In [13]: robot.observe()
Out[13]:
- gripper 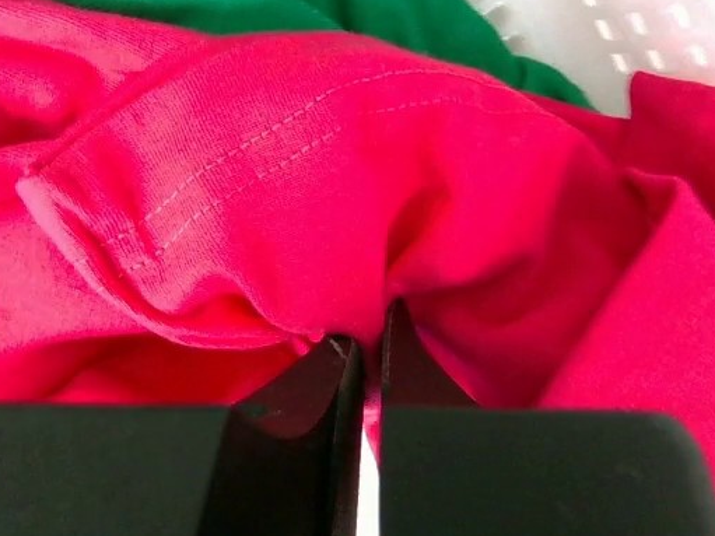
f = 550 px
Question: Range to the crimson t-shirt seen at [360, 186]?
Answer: It's roughly 11.5 cm from the lens.

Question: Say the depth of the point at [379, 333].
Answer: 11.8 cm, roughly.

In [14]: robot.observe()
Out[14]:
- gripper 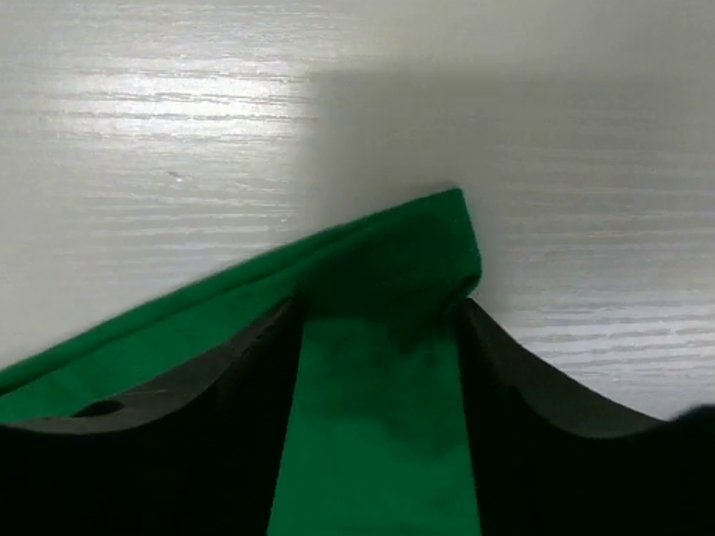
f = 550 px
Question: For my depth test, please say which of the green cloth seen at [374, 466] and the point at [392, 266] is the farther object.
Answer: The green cloth seen at [374, 466], I'd say.

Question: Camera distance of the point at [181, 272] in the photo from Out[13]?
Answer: 11.3 cm, roughly.

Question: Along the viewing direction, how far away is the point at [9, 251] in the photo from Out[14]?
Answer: 15.3 cm.

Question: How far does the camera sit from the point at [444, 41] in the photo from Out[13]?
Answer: Depth: 15.3 cm.

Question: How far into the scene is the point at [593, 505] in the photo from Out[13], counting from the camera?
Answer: Somewhere near 3.0 cm.

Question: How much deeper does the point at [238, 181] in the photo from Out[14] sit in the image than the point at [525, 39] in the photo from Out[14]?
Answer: About 2.1 cm further away.

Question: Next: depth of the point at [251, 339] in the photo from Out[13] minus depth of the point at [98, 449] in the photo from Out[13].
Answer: Roughly 9.1 cm farther from the camera.

